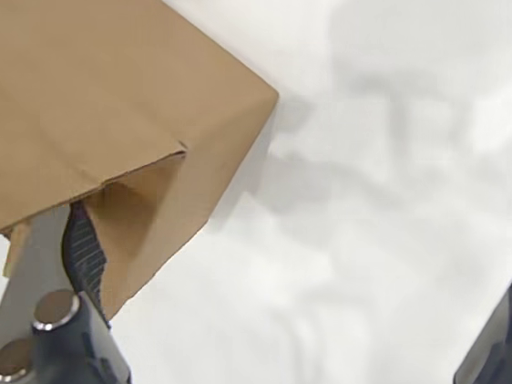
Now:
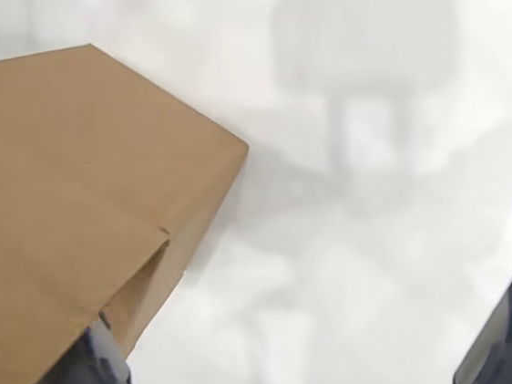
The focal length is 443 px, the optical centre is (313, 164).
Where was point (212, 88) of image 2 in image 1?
[249, 36]
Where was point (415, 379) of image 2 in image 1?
[433, 352]
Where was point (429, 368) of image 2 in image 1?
[448, 341]
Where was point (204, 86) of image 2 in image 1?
[241, 34]
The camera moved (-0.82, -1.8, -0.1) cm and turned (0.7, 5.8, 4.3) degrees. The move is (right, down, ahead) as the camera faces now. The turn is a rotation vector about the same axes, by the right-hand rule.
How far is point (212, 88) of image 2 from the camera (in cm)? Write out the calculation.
Match in image 1: (249, 36)
Lens distortion: small
Corrected for the turn = (249, 36) rotated by (-0.7, -5.8, -4.3) degrees = (193, 46)
Parallax in y = 46 - 88 = -42 px
Pixels from centre = 46 - 164 = -118 px
Depth = (focal length * move down - pixels from centre * move ahead) / parallax = (443 * (-1.8) - (-118) * (-0.1)) / (-42) = (-797.4 - 11.8) / (-42) = -809.2 / (-42) = 19.3 cm
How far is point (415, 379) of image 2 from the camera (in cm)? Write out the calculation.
Match in image 1: (433, 352)
Lens distortion: small
Corrected for the turn = (433, 352) rotated by (-0.7, -5.8, -4.3) degrees = (400, 346)
Parallax in y = 346 - 379 = -33 px
Pixels from centre = 346 - 164 = 182 px
Depth = (focal length * move down - pixels from centre * move ahead) / parallax = (443 * (-1.8) - 182 * (-0.1)) / (-33) = (-797.4 - (-18.2)) / (-33) = -779.2 / (-33) = 23.6 cm
